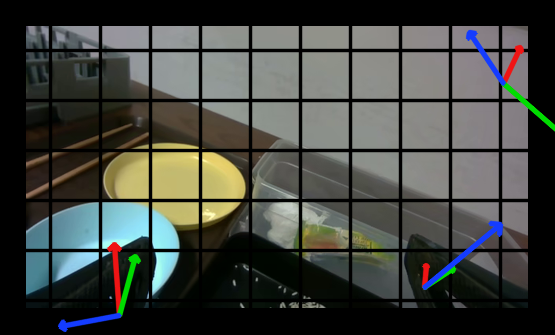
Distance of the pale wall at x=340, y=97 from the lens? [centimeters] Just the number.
55.1
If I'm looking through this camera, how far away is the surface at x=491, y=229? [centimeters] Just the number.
32.3
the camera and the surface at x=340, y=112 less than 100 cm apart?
yes
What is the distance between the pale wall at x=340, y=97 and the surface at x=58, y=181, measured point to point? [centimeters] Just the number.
50.3
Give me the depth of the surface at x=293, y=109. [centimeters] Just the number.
59.1
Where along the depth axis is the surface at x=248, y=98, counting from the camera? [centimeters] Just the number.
61.1
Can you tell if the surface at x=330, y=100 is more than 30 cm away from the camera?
yes
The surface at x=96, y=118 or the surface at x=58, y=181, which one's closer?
surface at x=58, y=181
